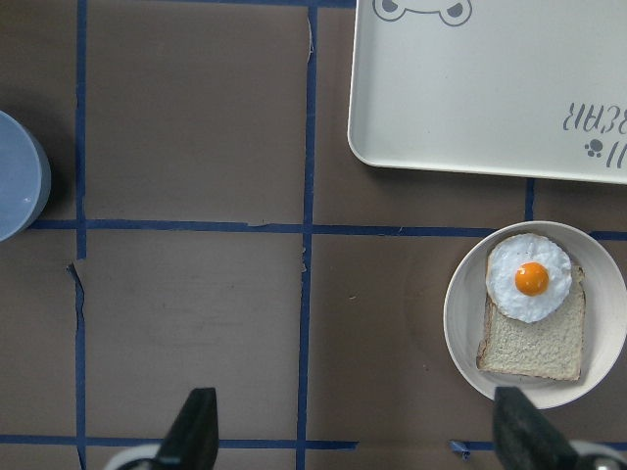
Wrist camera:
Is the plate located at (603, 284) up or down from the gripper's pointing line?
Down.
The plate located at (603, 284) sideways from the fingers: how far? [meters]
0.288 m right.
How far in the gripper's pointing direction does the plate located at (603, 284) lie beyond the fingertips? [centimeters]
31.8 cm.
